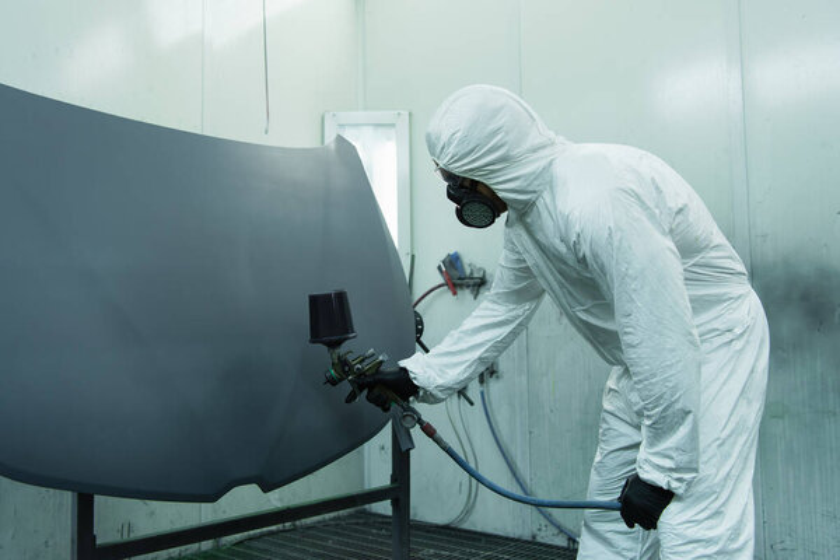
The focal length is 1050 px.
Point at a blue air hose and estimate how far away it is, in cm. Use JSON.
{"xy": [497, 487], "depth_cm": 195.6}
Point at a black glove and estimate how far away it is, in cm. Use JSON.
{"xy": [389, 384], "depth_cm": 205.7}
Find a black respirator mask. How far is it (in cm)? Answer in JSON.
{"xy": [469, 202], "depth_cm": 199.8}
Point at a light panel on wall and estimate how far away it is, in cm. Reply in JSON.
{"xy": [381, 164], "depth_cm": 328.0}
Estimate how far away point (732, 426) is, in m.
1.867
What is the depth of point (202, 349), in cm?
194.5
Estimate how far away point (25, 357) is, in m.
1.738
